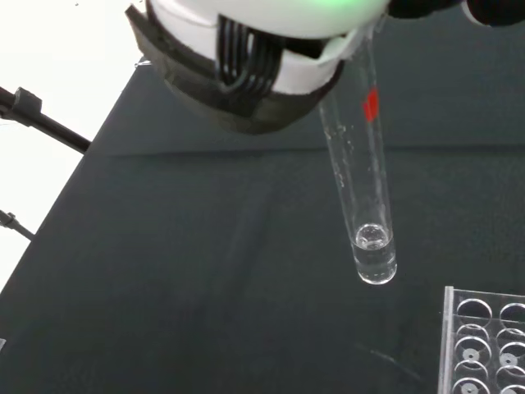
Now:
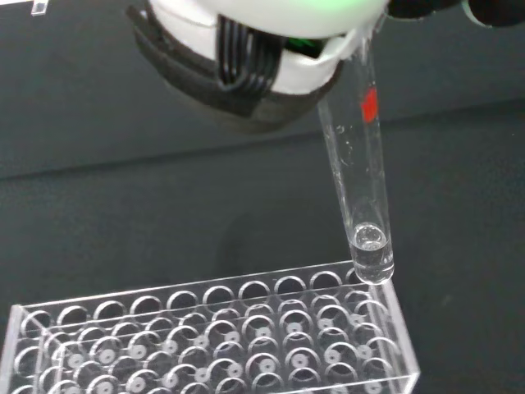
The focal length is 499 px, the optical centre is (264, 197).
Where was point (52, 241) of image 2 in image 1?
[429, 220]
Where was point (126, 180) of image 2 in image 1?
[511, 166]
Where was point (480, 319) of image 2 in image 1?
out of view
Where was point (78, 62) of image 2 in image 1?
[440, 34]
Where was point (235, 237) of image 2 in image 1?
out of view
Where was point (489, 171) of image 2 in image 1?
out of view
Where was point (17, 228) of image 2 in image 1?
[390, 200]
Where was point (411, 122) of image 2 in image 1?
out of view
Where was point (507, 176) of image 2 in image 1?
out of view
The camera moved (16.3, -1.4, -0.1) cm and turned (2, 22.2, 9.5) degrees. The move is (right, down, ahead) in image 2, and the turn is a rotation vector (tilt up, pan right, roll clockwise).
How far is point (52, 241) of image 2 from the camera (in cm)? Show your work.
Match in image 1: (429, 220)
Lens distortion: small
Corrected for the turn = (429, 220) rotated by (-2, -22.2, -9.5) degrees = (234, 225)
Parallax in x = 234 - 52 = 182 px
Pixels from centre = 234 - 264 = -30 px
Depth = (focal length × move right - pixels from centre × move ahead) / parallax = (499 × 16.3 - (-30) × (-0.1)) / 182 = (8133.7 - 3) / 182 = 8130.7 / 182 = 44.7 cm
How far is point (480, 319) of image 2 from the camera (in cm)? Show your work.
Match in image 1: out of view, so can't triangulate
Estimated depth ≈ 38.0 cm
